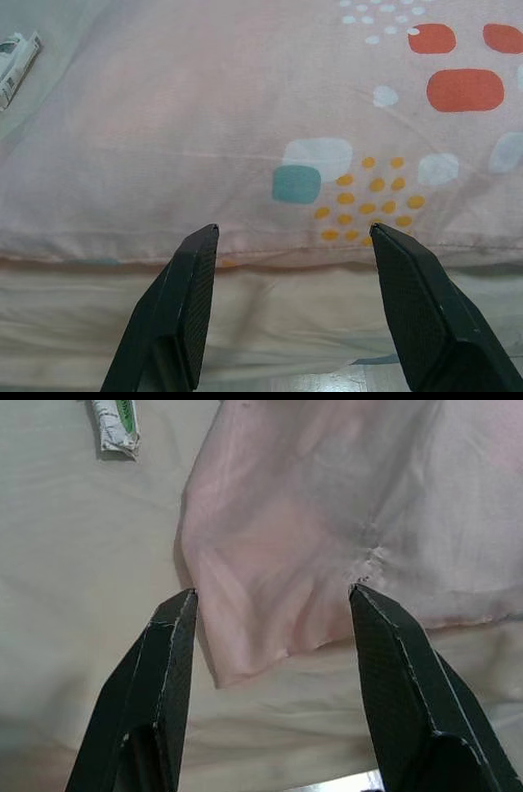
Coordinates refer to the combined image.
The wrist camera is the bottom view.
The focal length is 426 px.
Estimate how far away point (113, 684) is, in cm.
7.7
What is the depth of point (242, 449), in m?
0.351
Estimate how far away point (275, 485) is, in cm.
29.7
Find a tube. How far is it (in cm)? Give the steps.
Pixel: (114, 402)
Edges: (94, 412), (134, 401)
Span in the image = sqrt((134 - 94)^2 + (412 - 401)^2) = 41 px
Actual span ≈ 3.8 cm
Distance from the camera = focal length * actual span / span in the image = 426 * 3.8 / 41 = 39.5 cm
